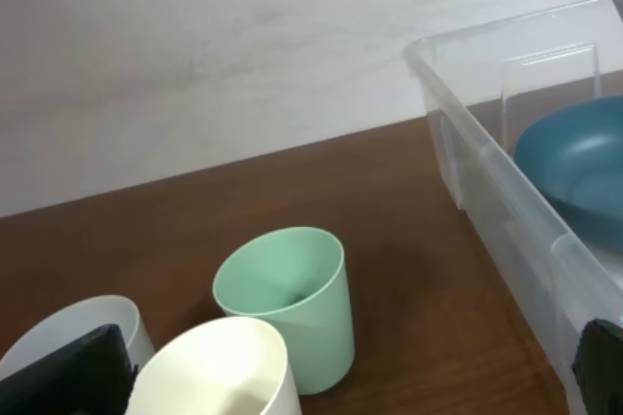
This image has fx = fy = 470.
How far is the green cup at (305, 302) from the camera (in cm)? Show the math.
Physical span ~ 9.7 cm
Opposite edges: (250, 242), (353, 353)
Span in the image = sqrt((353 - 250)**2 + (353 - 242)**2) = 151 px
Depth = focal length * physical span / span in the image = 470 * 9.7 / 151 = 30.2 cm
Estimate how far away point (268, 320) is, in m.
0.246
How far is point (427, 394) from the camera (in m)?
0.279
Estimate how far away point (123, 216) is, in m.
0.566
